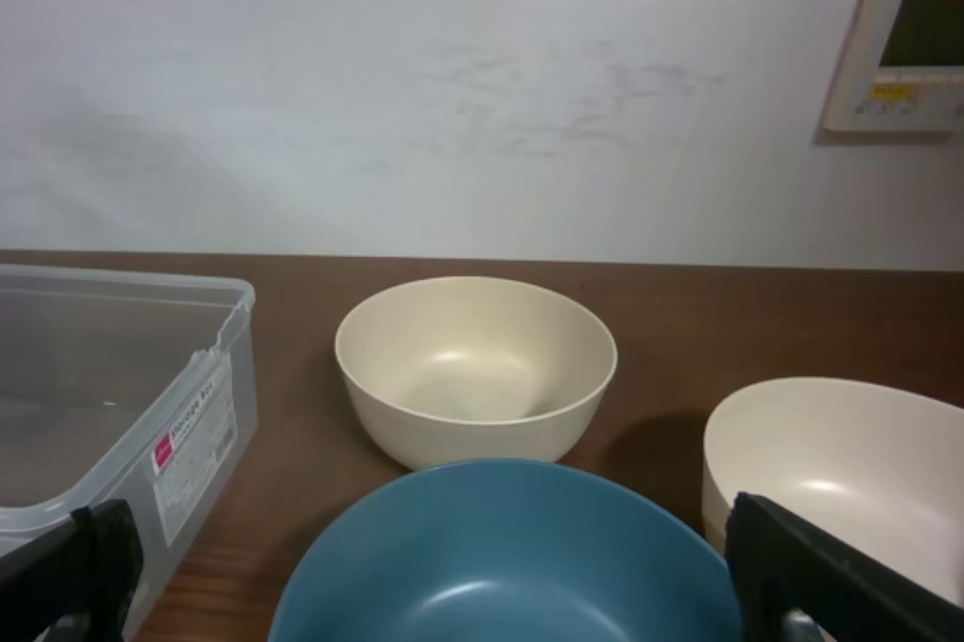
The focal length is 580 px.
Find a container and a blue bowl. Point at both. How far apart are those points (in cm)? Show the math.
Container: pixel (72, 371), depth ≈ 38.9 cm
Blue bowl: pixel (497, 550), depth ≈ 26.3 cm
Offset across the image ≈ 27.9 cm
Depth offset = 38.9 - 26.3 = 12.6 cm
Total distance = √(offset across the image² + depth offset²) = √(27.9² + 12.6²) = 30.6 cm
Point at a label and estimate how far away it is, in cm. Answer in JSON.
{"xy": [191, 448], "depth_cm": 27.9}
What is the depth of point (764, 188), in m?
0.581
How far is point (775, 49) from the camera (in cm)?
52.1
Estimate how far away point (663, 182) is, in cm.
58.5
